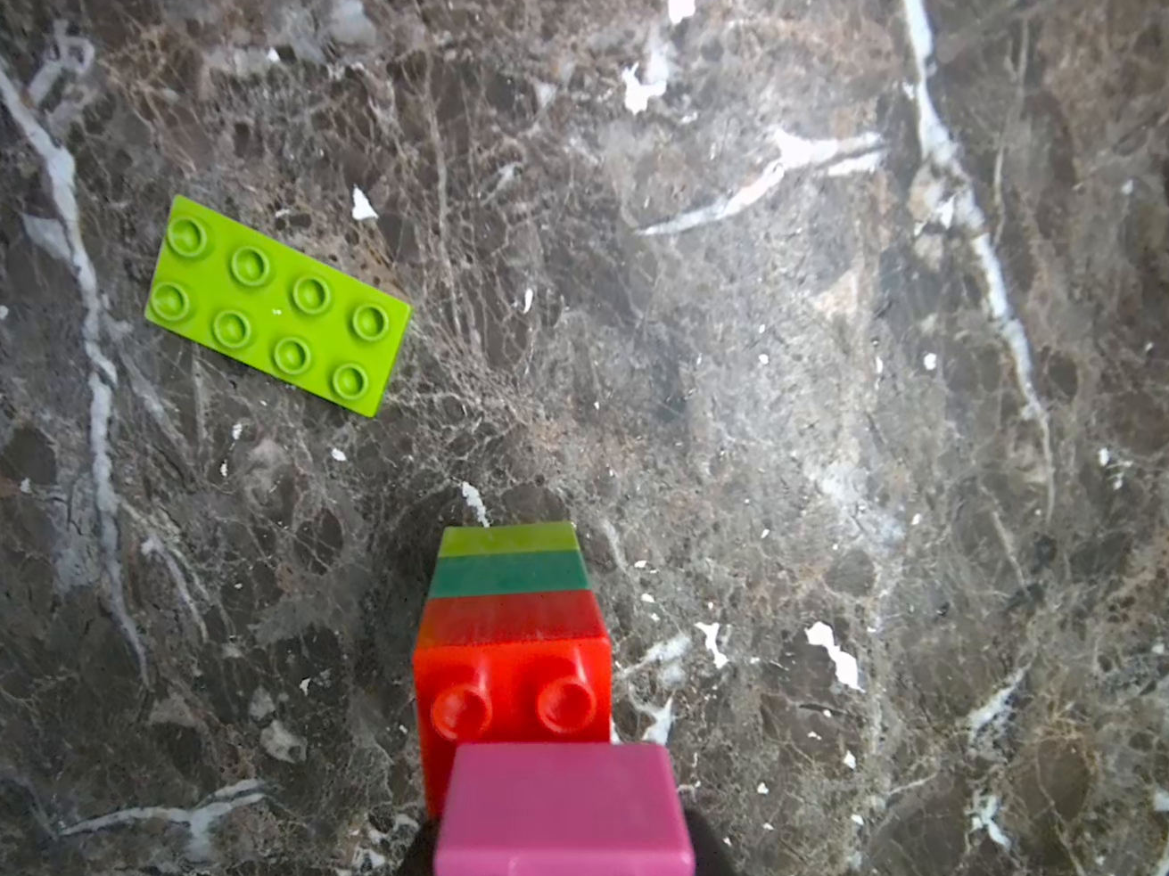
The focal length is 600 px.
- the lime-green studded plastic brick seen at x=245, y=296 grip opening: 3.1cm
- d(the small pink plastic brick seen at x=566, y=856, the red toy brick seen at x=513, y=656): 2.9cm
- camera depth of the small pink plastic brick seen at x=566, y=856: 7.3cm
- farther target (the red toy brick seen at x=513, y=656, the lime-green studded plastic brick seen at x=245, y=296): The lime-green studded plastic brick
